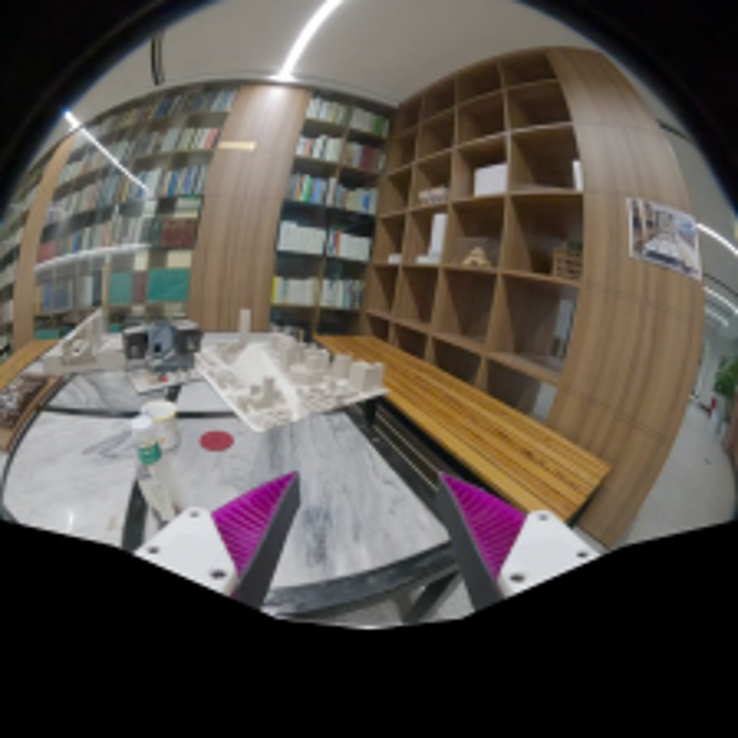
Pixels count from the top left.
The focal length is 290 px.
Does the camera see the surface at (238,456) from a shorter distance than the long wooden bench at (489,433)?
Yes.

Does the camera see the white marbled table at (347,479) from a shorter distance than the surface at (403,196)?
Yes.

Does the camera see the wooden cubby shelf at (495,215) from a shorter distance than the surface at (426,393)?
No.

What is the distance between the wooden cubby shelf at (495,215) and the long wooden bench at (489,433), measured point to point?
~1.587m.

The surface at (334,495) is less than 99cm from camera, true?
Yes.

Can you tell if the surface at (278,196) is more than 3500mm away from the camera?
No.

